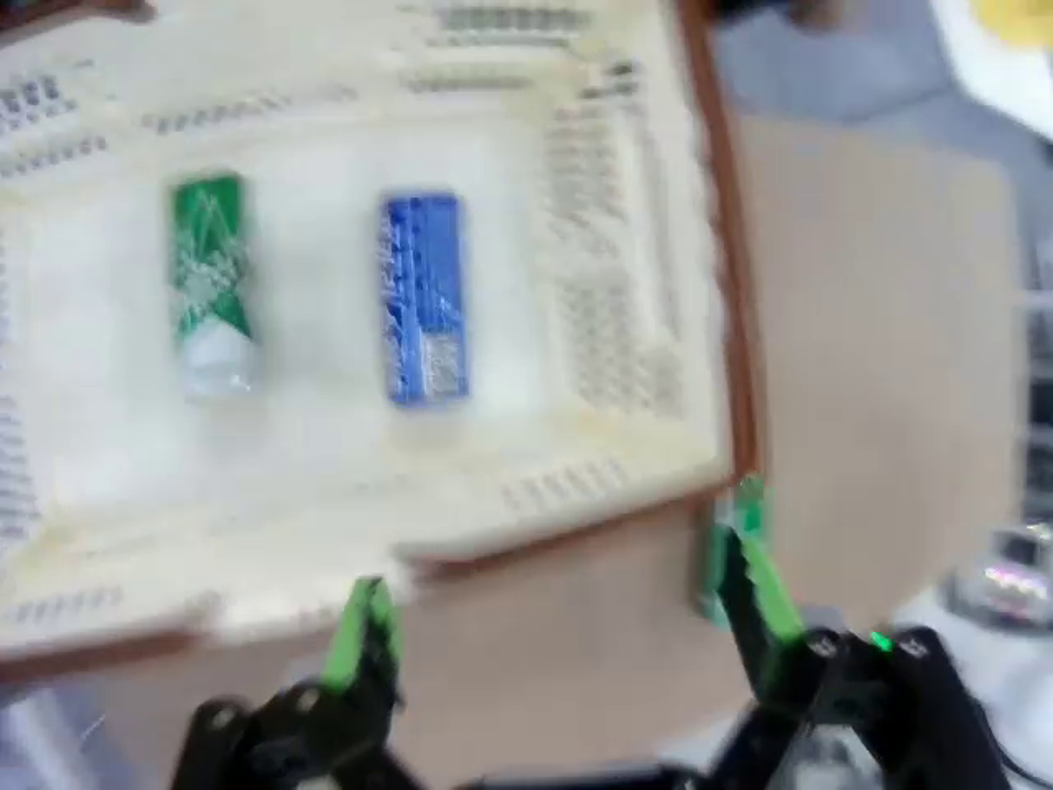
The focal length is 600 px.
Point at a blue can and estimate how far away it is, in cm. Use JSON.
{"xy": [422, 297], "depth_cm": 36.2}
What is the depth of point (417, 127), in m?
0.38
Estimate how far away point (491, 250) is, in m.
0.41
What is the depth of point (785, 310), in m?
0.51
